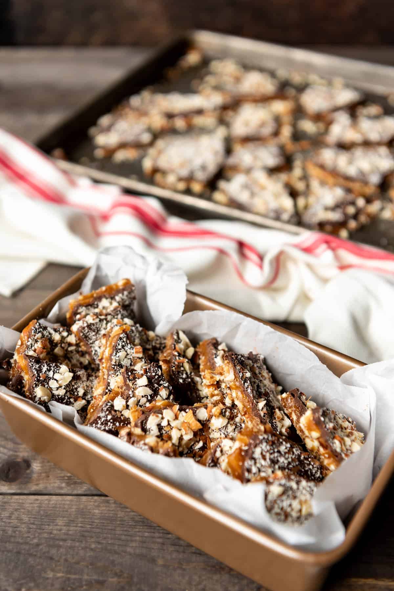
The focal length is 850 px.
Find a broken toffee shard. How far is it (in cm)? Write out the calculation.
Pixel: (101, 315)
Edges: (78, 340), (130, 281)
Size in pixels = sqrt((130 - 78)^2 + (340 - 281)^2) = 79 px
True size ≈ 4.8 cm
Depth = focal length * true size / size in pixels = 850 * 4.8 / 79 = 51.6 cm
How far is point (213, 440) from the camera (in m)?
0.46
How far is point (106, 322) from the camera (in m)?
0.51
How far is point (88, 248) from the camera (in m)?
0.64
